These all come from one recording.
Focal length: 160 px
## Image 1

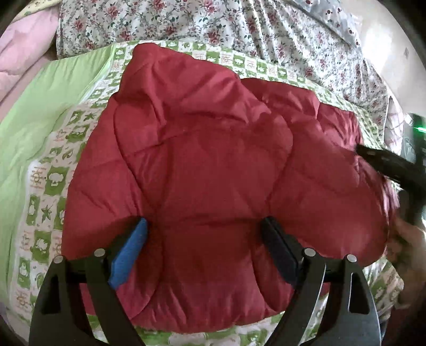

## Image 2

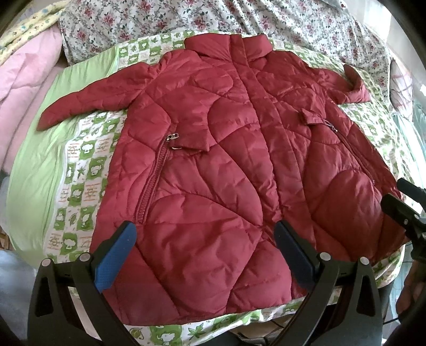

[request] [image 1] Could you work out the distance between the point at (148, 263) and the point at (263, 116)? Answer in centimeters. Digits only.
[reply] 15.9
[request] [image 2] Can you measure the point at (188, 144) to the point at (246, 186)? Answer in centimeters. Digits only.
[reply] 9.6
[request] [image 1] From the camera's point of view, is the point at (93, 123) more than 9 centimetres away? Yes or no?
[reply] yes
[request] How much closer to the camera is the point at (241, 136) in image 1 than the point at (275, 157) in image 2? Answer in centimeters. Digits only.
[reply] 9.2
